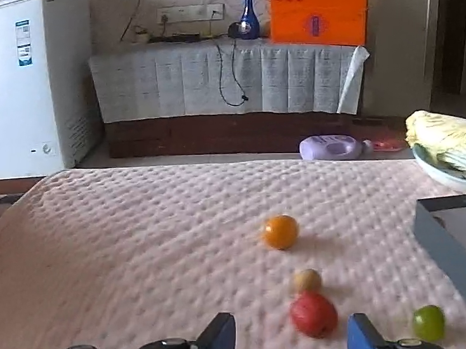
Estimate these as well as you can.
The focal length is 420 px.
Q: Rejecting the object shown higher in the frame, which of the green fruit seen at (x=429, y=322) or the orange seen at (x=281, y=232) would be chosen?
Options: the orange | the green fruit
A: the green fruit
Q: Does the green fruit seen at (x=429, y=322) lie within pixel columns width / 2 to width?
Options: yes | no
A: yes
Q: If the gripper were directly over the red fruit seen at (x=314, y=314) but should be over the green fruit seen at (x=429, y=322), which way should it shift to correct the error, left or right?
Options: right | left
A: right
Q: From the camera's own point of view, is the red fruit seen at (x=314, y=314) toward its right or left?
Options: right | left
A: right
